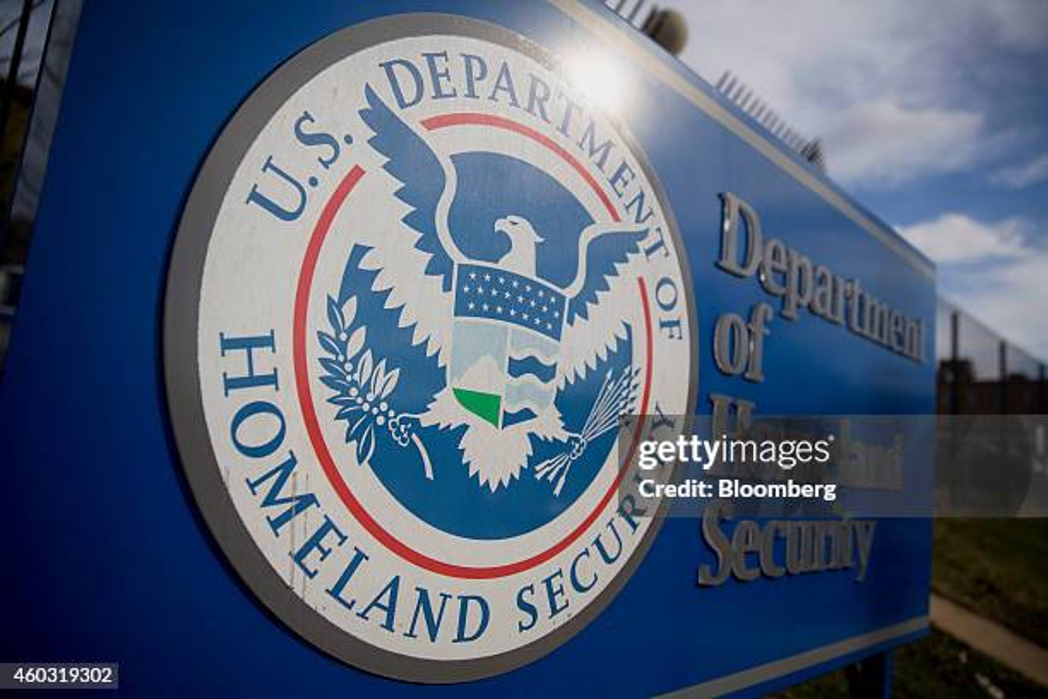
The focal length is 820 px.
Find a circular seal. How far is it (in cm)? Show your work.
Position in the image: (427, 348)
Endpoints: (416, 19), (432, 677)
Span in the image = √((432 - 416)² + (677 - 19)²) = 658 px
Real span ≈ 89.0 cm
Distance from the camera = focal length · real span / span in the image = 820 · 89.0 / 658 = 110.9 cm
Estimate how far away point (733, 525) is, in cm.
159.6
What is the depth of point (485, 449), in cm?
117.4
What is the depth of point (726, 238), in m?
1.62
